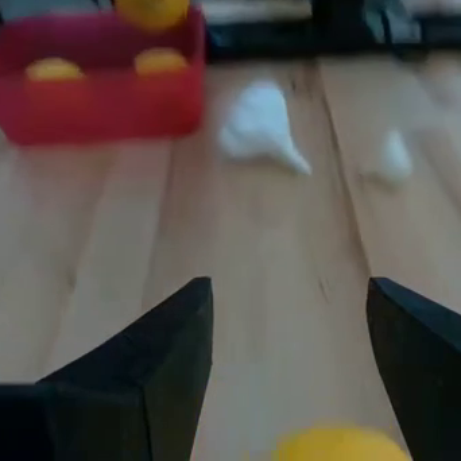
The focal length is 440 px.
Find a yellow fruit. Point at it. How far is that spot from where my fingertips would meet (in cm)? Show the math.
Where the fingertips would meet: at (297, 296), depth ~ 10.9 cm
Yellow fruit: at (158, 10), depth ~ 29.7 cm
Ahead = object depth - fingertip depth = 29.7 - 10.9 = 18.8 cm
Right of the fingertips ~ -7.6 cm
Down from the fingertips ~ -16.2 cm
Total distance = sqrt(ahead**2 + right**2 + down**2) = sqrt(18.8**2 + (-7.6)**2 + (-16.2)**2) = 26.0 cm
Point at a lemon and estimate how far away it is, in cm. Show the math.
Location: (50, 69)
Edges: (26, 70), (78, 68)
Apparent size = sqrt((78 - 26)**2 + (70 - 68)**2) = 52 px
Real size ~ 4.1 cm
Distance = focal length * real size / apparent size = 440 * 4.1 / 52 = 34.7 cm
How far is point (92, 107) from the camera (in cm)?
34.9
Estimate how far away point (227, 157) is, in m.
0.353
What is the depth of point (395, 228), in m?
0.292
